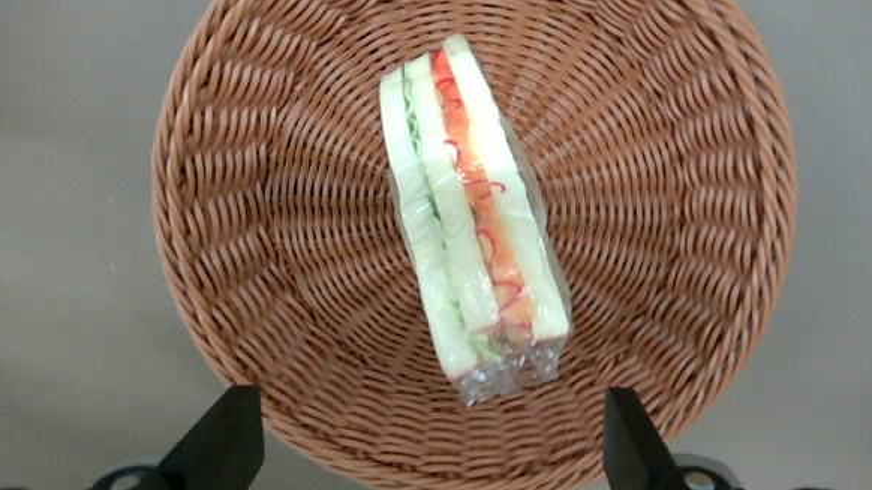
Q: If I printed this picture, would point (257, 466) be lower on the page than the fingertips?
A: yes
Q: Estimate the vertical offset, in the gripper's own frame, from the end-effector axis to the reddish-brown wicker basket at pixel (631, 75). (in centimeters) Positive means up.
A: 9.7
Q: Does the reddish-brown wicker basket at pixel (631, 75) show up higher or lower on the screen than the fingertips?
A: higher
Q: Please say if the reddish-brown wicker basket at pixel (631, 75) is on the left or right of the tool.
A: right
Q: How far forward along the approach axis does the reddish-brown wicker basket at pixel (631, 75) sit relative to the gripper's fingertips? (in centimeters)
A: 14.5
